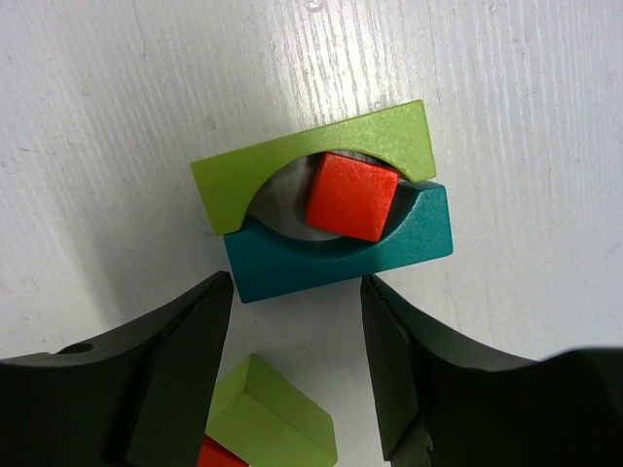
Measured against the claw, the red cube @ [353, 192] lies right.
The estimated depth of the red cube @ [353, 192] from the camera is 12.4 cm.
